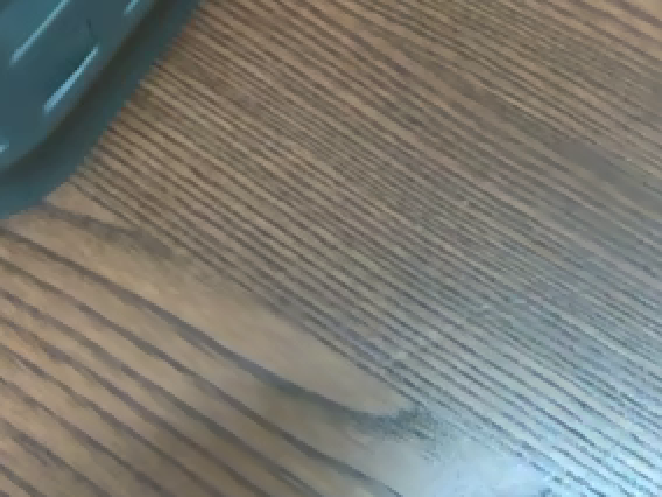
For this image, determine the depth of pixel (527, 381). 19.4 centimeters
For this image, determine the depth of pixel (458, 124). 22.0 centimeters
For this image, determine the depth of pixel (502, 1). 23.5 centimeters
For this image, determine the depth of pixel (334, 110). 22.3 centimeters
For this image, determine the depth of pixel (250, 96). 22.5 centimeters
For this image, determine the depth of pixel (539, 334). 19.8 centimeters
